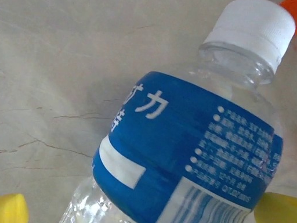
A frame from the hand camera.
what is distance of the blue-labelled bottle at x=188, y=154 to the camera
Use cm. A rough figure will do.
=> 7
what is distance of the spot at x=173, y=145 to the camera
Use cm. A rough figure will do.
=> 7
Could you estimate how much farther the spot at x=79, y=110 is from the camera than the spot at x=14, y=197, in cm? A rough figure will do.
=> 4
